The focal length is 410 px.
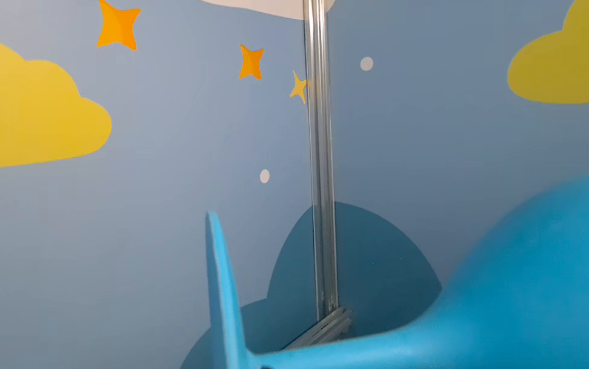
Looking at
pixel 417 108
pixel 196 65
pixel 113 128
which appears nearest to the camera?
pixel 113 128

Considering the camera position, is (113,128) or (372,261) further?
(372,261)

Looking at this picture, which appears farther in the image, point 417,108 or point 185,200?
point 417,108

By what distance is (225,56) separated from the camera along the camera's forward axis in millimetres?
643

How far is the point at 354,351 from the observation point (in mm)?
110

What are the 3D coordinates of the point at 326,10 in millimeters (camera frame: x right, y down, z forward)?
(58, -323, 810)

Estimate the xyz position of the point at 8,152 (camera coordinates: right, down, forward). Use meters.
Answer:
(-0.312, -0.032, 0.404)

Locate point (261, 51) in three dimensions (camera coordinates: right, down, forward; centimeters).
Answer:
(-6.4, -21.9, 71.2)

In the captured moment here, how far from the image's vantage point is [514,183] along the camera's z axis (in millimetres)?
683

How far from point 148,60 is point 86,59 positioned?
3.48 inches

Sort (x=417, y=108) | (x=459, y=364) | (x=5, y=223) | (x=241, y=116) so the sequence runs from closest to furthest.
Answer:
1. (x=459, y=364)
2. (x=5, y=223)
3. (x=241, y=116)
4. (x=417, y=108)

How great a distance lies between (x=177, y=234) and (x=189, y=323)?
0.139 meters

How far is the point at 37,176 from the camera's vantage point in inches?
16.94

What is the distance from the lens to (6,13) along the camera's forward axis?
387mm

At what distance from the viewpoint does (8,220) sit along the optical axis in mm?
412

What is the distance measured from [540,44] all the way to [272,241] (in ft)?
1.694

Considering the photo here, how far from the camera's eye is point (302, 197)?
0.854 metres

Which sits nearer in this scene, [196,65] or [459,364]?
[459,364]

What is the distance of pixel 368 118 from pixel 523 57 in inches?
10.22

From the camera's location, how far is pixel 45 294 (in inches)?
17.82

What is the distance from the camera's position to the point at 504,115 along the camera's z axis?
26.46 inches

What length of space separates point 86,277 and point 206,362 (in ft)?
0.897

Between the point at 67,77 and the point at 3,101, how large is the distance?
0.245ft
